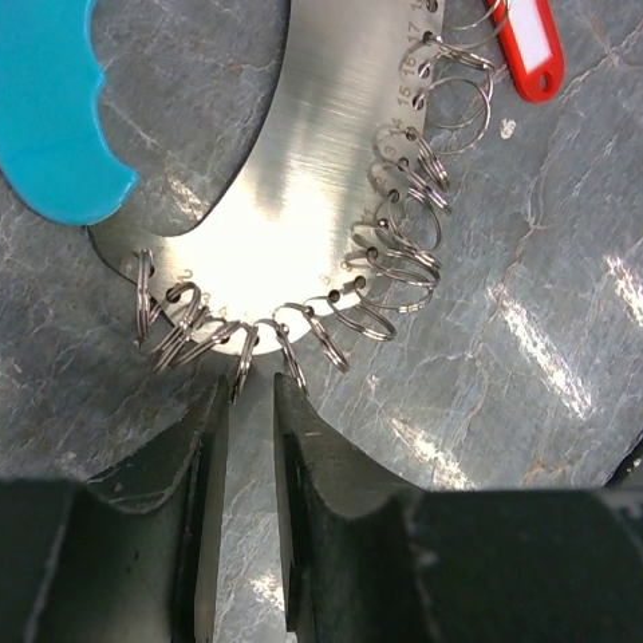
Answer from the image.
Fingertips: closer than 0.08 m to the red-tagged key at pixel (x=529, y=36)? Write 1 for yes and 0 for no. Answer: 0
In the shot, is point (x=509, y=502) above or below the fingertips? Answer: below
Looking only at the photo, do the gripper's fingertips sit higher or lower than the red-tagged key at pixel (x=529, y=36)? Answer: lower
